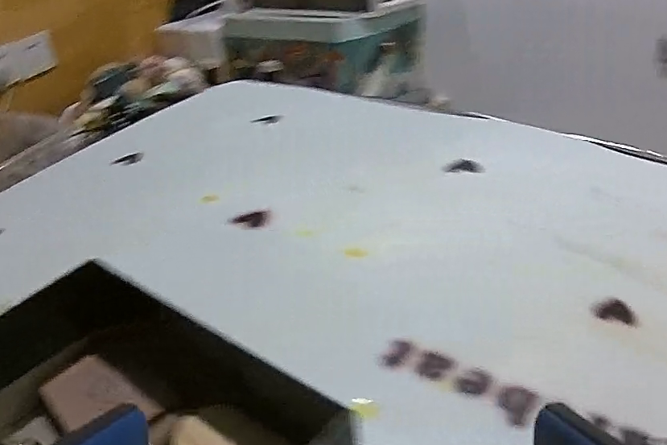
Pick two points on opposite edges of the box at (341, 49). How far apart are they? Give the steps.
True size ~ 42.8 cm
Edge pixels: (227, 54), (421, 46)
Size in pixels = sqrt((421 - 227)**2 + (54 - 46)**2) = 194 px
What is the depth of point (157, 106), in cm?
109.2
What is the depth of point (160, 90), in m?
1.14
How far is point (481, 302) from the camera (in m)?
0.38
